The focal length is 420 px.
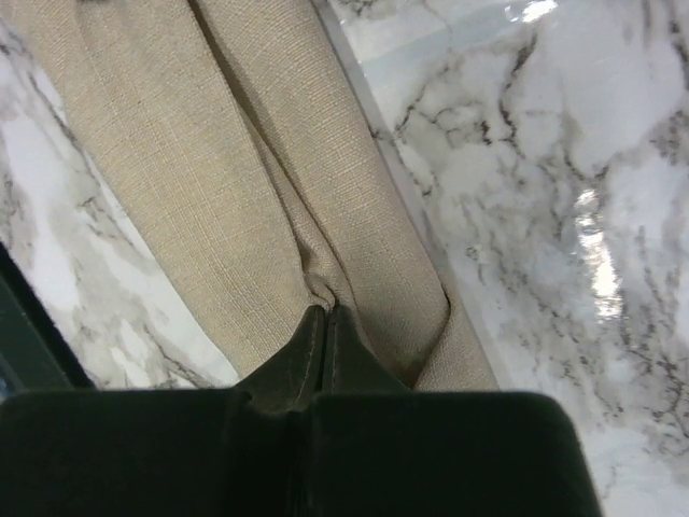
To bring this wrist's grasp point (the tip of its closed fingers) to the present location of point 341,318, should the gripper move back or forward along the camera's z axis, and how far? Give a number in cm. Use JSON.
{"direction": "back", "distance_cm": 1.8}

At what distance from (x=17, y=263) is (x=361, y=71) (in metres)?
0.200

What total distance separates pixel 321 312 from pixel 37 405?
0.344 feet

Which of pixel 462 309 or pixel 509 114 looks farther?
pixel 462 309

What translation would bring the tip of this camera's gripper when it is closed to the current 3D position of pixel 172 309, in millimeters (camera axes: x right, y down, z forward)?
(-72, 2, 40)

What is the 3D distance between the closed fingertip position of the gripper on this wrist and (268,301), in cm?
2.2

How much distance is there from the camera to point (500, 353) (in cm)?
14.6

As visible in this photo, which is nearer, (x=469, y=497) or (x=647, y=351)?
(x=469, y=497)

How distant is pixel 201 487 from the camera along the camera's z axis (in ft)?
0.101

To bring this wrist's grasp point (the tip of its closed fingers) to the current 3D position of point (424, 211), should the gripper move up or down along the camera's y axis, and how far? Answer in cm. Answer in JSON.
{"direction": "up", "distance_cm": 3.5}

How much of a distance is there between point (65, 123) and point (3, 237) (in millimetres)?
83

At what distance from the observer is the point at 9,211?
0.198m

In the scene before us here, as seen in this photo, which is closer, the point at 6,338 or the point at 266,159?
the point at 266,159

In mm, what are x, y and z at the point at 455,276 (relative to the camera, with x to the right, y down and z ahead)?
(36, 5, 140)

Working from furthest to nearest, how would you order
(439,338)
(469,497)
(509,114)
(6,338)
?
(6,338) > (439,338) > (509,114) > (469,497)

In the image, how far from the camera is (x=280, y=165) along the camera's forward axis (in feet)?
0.443

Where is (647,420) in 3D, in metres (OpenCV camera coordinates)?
(0.100, 0.053, 0.139)

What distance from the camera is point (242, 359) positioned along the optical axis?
16.1cm

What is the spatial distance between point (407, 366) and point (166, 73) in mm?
122

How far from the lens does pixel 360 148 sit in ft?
0.412

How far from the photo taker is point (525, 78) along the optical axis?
112 mm

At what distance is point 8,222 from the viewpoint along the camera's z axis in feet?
0.661

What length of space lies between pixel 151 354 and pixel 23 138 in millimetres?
110

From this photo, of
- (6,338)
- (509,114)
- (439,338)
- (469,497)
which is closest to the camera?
(469,497)

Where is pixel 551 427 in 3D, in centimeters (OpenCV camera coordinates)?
(1.6, 1.3, 3.3)

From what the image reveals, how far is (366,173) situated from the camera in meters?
0.127

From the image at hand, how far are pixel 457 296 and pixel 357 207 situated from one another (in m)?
0.045
